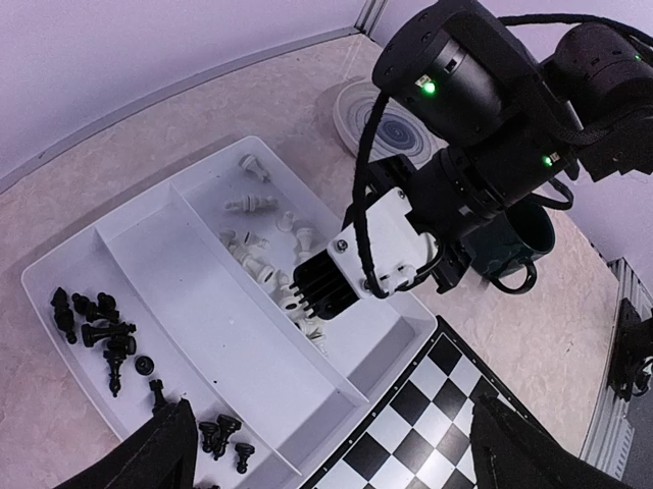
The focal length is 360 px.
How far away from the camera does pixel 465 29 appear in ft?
0.429

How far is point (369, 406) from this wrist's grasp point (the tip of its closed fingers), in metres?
0.196

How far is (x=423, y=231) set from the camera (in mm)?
220

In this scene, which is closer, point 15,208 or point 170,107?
point 15,208

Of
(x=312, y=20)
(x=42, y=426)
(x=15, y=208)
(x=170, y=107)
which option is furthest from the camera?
(x=312, y=20)

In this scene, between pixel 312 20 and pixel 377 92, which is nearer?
pixel 377 92

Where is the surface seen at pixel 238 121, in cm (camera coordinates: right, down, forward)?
(-10.7, -14.9, 40.8)

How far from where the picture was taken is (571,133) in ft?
0.463

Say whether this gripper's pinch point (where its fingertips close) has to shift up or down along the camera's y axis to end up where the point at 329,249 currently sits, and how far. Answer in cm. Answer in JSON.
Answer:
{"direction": "up", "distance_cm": 4.9}

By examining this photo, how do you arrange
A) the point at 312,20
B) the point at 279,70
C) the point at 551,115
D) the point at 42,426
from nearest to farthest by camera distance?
the point at 551,115
the point at 42,426
the point at 279,70
the point at 312,20

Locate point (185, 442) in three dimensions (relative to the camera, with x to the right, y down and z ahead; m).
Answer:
(-0.040, 0.056, 0.086)

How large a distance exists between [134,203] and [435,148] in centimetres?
39.6

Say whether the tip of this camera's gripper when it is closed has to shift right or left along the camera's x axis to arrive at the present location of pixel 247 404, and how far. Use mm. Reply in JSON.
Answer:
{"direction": "left", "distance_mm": 66}

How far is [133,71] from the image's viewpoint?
1.184 feet

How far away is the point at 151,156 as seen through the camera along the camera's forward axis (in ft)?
1.142

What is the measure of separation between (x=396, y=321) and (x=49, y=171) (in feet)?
1.304

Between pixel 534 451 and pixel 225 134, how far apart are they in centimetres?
40.9

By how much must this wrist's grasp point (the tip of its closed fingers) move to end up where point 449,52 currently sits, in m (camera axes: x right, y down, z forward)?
(0.053, -0.136, 0.044)

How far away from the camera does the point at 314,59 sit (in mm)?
523

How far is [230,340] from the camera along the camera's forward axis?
28.9 centimetres

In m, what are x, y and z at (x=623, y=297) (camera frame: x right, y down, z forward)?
(0.566, 0.101, 0.520)

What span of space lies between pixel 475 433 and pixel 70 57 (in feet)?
1.442

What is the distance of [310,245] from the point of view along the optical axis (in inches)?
13.98

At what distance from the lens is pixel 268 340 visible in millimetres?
300

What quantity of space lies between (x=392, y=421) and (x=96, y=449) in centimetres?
24.8

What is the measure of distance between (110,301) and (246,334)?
0.397 ft

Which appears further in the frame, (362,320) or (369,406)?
(362,320)
